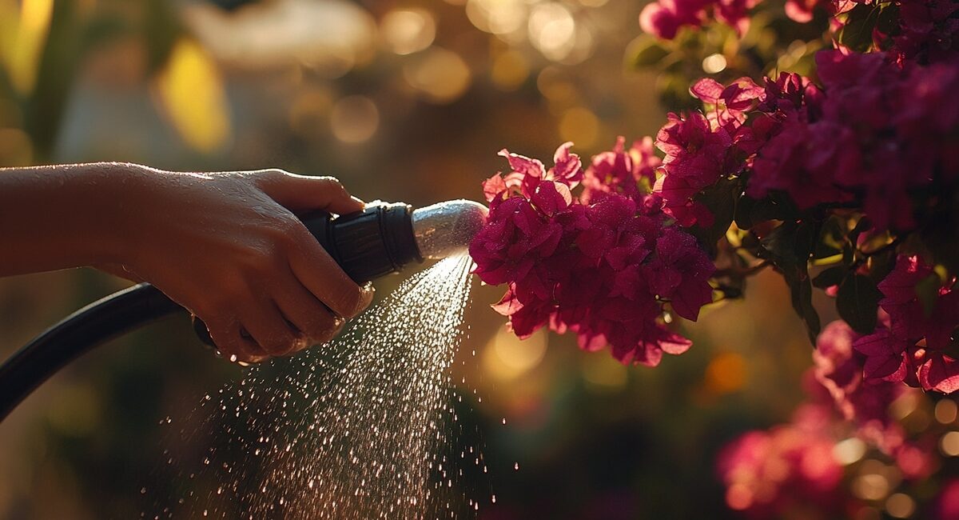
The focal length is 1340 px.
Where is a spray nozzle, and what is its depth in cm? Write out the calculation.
Position in the image: (389, 237)
Opposite edges: (193, 323), (484, 211)
Span in pixels = sqrt((484 - 193)^2 + (323 - 211)^2) = 312 px
Actual span: about 15.1 cm
Distance from the camera = focal length * actual span / span in pixels = 1340 * 15.1 / 312 = 64.9 cm
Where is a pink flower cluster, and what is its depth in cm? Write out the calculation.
Position in the image: (590, 253)
Opposite edges: (483, 183), (694, 318)
Span in pixels = sqrt((694 - 483)^2 + (318 - 183)^2) = 250 px
Actual span: about 11.9 cm
Distance from the camera = focal length * actual span / span in pixels = 1340 * 11.9 / 250 = 63.8 cm
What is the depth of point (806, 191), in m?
0.576
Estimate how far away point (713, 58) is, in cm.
89.3
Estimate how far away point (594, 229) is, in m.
0.631
